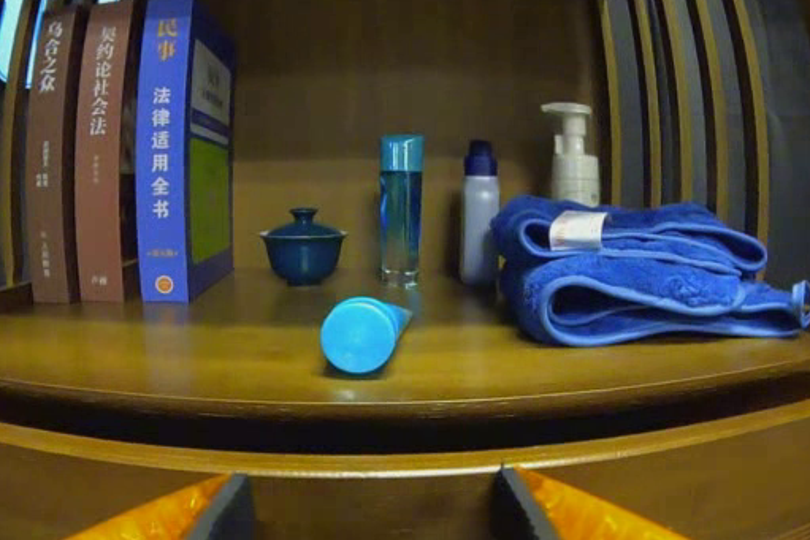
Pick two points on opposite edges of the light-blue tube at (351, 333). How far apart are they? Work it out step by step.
Physical span ≈ 3.3 cm
Edges: (322, 324), (395, 348)
Apparent span = sqrt((395 - 322)^2 + (348 - 324)^2) = 77 px
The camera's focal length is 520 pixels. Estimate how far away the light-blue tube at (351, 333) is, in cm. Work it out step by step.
Distance = focal length * physical span / apparent span = 520 * 3.3 / 77 = 22.3 cm
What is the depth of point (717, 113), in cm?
31.4
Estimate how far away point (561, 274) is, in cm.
24.8
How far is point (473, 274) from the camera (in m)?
0.440
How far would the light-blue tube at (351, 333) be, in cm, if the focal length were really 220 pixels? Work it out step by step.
Distance = focal length * physical span / apparent span = 220 * 3.3 / 77 = 9.4 cm
